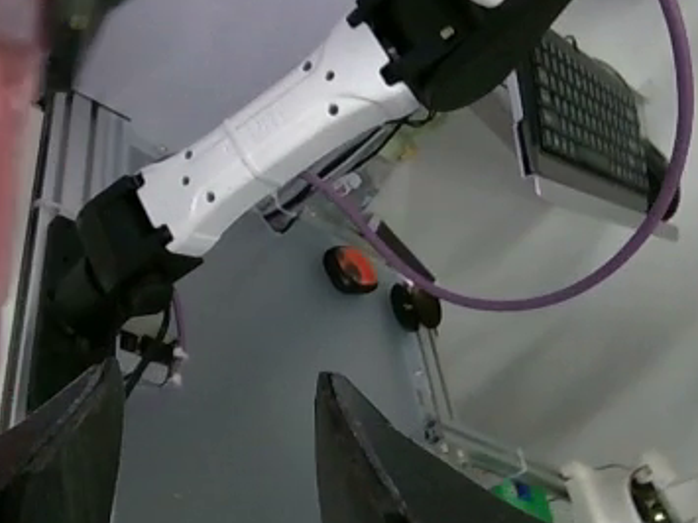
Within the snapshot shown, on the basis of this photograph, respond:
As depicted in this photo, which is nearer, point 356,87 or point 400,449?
point 400,449

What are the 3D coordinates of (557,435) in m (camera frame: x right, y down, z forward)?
(0.471, 0.398, 1.811)

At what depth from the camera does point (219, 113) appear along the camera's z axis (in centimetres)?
84.9

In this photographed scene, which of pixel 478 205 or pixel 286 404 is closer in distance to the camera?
pixel 286 404

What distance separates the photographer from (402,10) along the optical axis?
0.474 metres

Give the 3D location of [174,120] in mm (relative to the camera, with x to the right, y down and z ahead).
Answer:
(-195, -157, 849)

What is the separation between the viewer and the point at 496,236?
4.043 ft

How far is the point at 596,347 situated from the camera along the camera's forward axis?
61.57 inches

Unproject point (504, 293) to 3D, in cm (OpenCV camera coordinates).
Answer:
(26.0, 5.6, 134.8)

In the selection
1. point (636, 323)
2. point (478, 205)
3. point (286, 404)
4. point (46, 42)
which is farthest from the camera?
point (636, 323)

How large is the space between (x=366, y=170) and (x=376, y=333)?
0.663 feet

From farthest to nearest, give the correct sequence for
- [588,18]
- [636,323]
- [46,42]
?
[636,323], [588,18], [46,42]

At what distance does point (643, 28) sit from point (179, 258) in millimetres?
650

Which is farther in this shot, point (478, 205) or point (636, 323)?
point (636, 323)

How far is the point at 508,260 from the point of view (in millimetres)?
1283

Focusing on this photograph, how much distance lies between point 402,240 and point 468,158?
0.170 m

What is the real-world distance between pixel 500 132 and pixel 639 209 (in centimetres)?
17.2

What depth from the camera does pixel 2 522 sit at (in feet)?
0.241

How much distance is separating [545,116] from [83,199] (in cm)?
43.2

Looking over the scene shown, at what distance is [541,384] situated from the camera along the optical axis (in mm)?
1641

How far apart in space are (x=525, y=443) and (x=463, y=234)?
792 mm

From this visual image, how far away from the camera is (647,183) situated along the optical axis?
0.924 meters

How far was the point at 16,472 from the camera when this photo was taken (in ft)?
0.282
